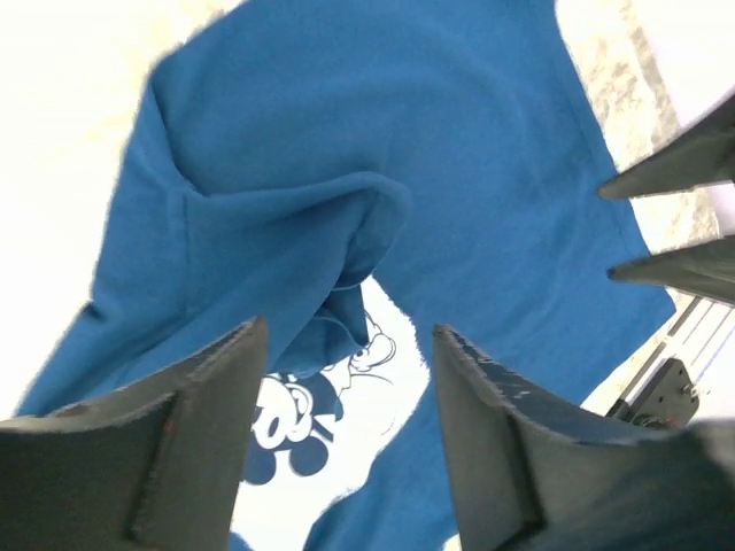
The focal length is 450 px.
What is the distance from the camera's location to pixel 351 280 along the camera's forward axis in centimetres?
28.4

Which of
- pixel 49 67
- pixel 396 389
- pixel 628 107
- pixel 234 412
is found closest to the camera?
pixel 234 412

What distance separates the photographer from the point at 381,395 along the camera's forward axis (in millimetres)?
314

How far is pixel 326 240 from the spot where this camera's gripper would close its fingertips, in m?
0.128

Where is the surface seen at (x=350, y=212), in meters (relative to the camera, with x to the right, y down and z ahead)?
(-0.009, -0.040, 0.276)

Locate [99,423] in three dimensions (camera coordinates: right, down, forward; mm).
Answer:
(-39, 21, 65)

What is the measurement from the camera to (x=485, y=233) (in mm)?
353

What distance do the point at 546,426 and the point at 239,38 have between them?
0.281m

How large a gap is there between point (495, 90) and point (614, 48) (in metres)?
0.164

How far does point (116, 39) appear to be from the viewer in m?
0.244

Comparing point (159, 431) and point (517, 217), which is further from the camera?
point (517, 217)

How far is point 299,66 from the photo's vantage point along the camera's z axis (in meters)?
0.283

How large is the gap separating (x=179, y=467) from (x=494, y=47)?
1.205 ft

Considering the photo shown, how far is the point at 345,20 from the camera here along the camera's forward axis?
296 mm

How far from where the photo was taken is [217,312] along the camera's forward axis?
0.248 meters

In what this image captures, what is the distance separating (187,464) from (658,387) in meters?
0.492

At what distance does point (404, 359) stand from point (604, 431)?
0.263m

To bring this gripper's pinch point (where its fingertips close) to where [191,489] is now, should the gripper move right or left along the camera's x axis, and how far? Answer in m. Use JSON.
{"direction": "left", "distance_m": 0.028}

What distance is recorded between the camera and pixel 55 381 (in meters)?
0.226

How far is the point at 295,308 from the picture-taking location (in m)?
0.257

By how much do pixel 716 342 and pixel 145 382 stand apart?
0.605 metres

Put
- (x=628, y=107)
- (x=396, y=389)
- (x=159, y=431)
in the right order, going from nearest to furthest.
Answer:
(x=159, y=431) → (x=396, y=389) → (x=628, y=107)

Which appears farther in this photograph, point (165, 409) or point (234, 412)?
point (234, 412)

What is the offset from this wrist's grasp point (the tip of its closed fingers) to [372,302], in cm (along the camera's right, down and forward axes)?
(1.1, -0.1, 16.3)

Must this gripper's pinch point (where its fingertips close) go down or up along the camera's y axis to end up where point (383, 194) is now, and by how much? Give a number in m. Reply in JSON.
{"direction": "up", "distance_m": 0.071}

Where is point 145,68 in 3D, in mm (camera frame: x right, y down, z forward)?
(-124, -118, 250)

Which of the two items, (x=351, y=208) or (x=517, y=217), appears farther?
(x=517, y=217)
